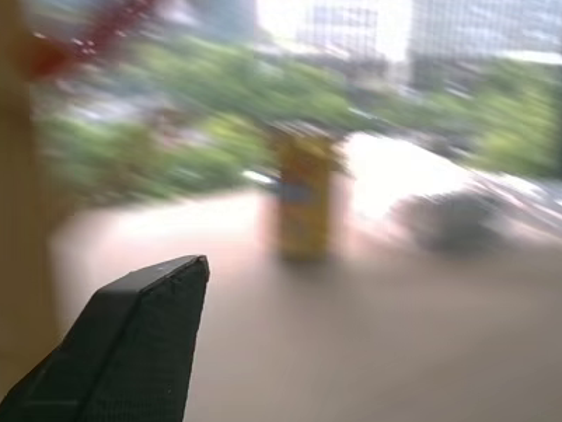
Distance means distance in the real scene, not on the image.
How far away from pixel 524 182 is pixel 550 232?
0.127 m

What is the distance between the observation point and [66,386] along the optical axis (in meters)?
0.063

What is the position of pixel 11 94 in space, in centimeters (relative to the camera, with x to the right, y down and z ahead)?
(-6.0, -2.6, 13.2)

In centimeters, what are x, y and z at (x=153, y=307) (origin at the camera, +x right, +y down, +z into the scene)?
(-1.8, 1.3, 7.8)

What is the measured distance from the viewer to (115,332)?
7.0 centimetres

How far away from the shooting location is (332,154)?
47.6 centimetres

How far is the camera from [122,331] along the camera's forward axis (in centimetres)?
7.0

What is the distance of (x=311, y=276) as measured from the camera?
19.05 inches

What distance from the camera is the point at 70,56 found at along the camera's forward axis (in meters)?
0.132

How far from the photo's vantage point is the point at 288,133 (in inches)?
19.46

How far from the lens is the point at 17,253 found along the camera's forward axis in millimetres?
139

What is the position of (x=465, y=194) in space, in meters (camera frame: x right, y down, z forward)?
(0.181, -0.017, 0.531)

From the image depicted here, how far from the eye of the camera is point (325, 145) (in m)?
0.478
